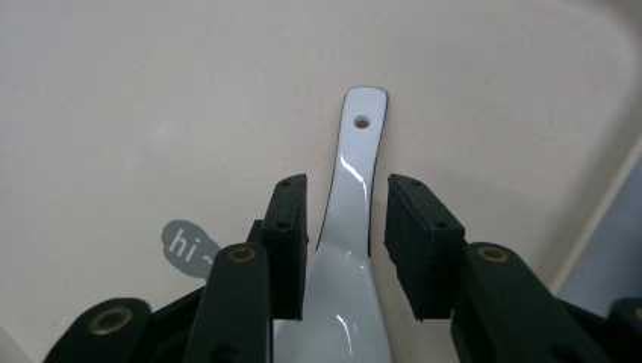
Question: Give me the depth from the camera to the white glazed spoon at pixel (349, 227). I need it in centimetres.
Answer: ~10.0 cm

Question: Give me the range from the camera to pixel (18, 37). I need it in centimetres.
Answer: ~17.7 cm

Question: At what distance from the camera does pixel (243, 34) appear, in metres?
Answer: ~0.154 m

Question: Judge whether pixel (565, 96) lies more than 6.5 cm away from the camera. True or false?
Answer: true

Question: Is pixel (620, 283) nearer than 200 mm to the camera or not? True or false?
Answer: true

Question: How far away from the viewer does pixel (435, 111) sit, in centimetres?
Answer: ~13.0 cm

